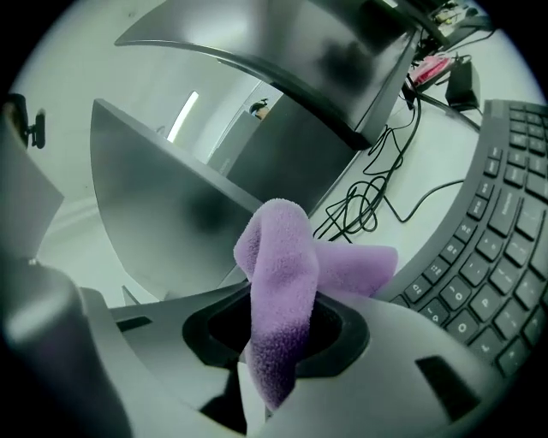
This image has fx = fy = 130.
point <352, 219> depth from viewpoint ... 199 mm
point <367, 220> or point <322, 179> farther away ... Point <322, 179>
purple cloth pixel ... <282, 283>
